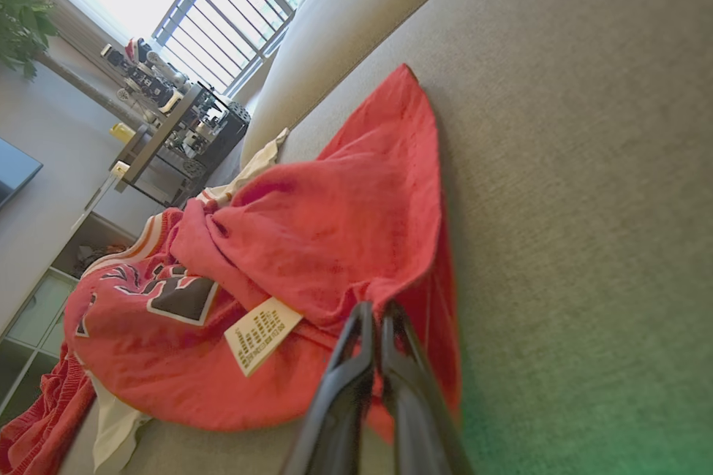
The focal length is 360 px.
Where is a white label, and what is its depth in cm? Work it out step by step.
Location: (259, 330)
Edges: (235, 356), (285, 305)
Size in the image = √((285 - 235)² + (356 - 305)²) = 71 px
Actual size ≈ 2.7 cm
Distance from the camera = focal length · actual size / size in the image = 360 · 2.7 / 71 = 13.7 cm
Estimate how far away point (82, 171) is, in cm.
268.8
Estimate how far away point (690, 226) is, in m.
0.082
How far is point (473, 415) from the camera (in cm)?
9.7
